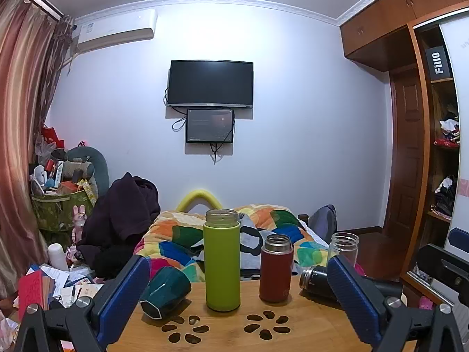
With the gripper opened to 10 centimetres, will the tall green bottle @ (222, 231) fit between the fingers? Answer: Yes
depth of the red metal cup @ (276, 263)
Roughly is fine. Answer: 36 centimetres
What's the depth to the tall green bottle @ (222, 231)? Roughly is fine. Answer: 33 centimetres
